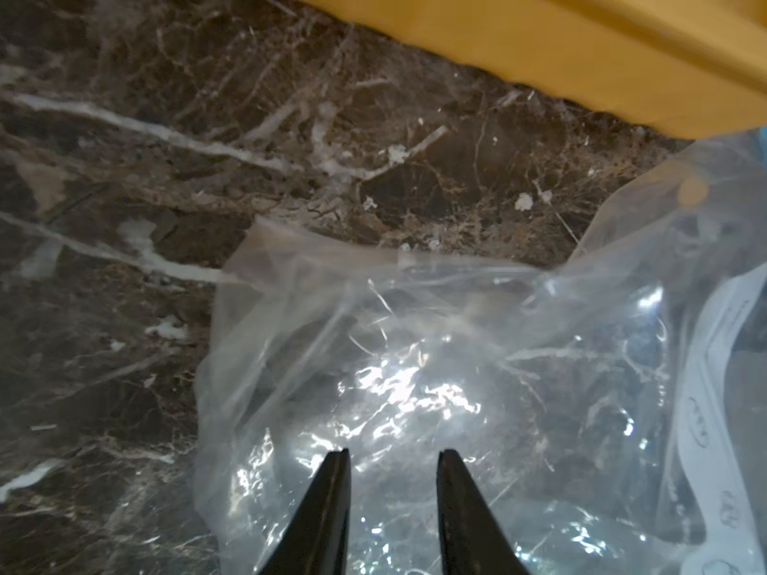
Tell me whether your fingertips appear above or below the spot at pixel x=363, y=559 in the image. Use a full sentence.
In the image, the fingertips are above the spot at pixel x=363, y=559.
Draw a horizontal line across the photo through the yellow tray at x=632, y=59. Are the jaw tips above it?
No.
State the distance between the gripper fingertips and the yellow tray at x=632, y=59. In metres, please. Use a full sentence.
The gap from the gripper tips to the yellow tray at x=632, y=59 is around 0.136m.
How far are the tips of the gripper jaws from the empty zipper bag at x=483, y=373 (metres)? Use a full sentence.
The gap between the jaw tips and the empty zipper bag at x=483, y=373 is about 0.075m.
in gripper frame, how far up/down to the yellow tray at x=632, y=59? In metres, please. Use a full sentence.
For the arm to point straight at the yellow tray at x=632, y=59, its up/down shift in gripper coordinates is 0.102m up.
